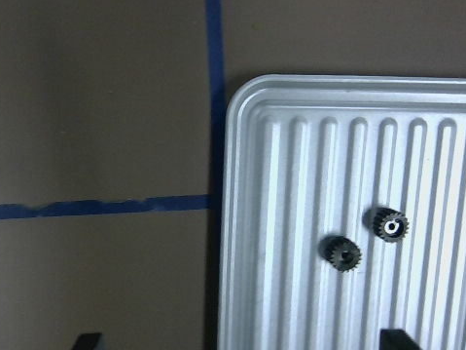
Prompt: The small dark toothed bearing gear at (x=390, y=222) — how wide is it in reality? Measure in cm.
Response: 2.2 cm

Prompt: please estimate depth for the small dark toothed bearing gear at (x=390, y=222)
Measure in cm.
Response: 30.0 cm

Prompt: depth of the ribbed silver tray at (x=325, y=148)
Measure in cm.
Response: 29.9 cm

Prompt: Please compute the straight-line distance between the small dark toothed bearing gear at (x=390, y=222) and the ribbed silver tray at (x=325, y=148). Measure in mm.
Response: 65 mm

